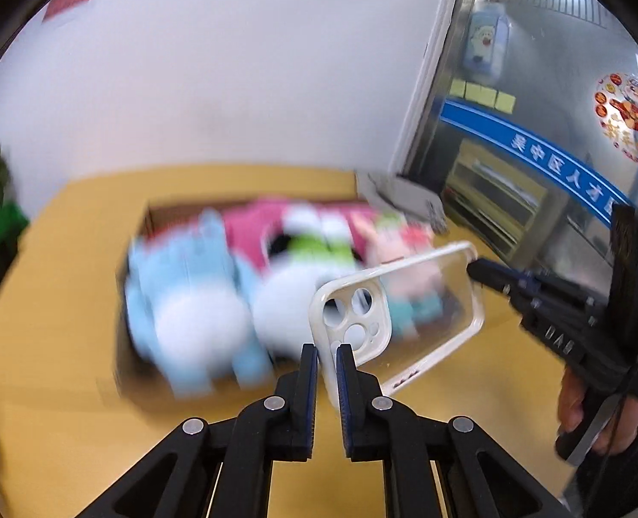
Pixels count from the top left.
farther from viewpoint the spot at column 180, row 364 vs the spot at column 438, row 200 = spot at column 438, row 200
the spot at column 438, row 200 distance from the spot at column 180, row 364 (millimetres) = 896
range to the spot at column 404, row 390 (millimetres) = 313
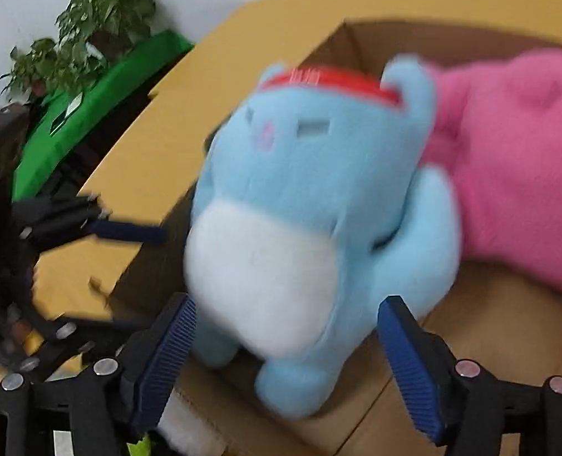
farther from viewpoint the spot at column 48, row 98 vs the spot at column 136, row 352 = spot at column 48, row 98
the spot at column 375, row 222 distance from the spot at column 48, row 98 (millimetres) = 1750
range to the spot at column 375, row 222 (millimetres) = 162
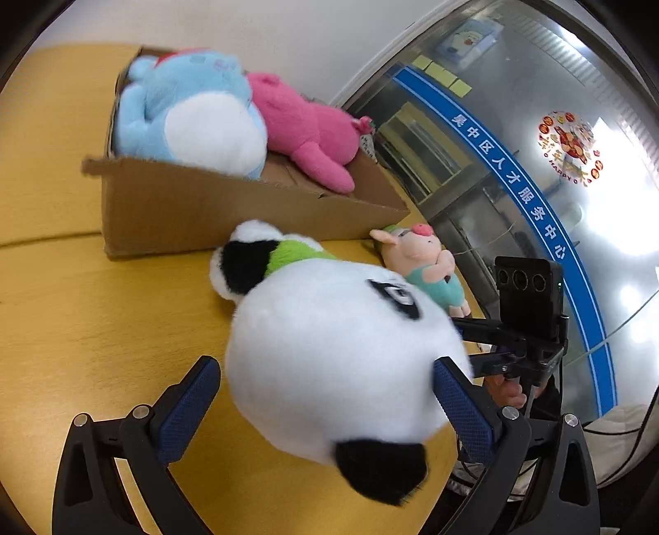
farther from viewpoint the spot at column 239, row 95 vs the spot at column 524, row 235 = spot at column 524, row 235
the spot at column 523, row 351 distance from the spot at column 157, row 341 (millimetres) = 268
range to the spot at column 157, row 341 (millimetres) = 135
